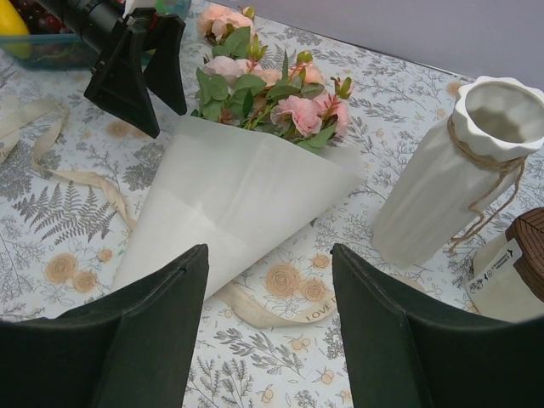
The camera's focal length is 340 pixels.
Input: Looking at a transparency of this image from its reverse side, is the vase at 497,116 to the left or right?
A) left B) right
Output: A)
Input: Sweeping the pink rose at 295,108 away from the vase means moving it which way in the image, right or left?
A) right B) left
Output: B)
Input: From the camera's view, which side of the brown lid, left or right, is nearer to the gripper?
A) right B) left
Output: B)
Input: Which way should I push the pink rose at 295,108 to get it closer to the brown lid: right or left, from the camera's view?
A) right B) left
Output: A)
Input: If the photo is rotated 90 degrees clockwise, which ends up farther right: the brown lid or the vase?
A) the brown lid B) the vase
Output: B)
